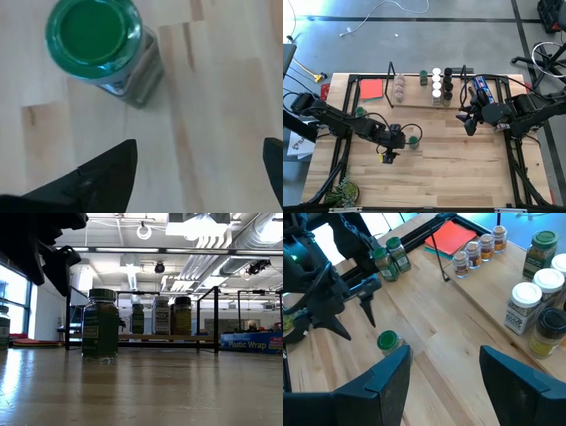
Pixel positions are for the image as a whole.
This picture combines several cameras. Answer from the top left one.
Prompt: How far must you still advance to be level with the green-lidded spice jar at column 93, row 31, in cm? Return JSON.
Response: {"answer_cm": 1.2}

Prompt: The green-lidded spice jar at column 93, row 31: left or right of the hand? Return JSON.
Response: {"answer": "left"}

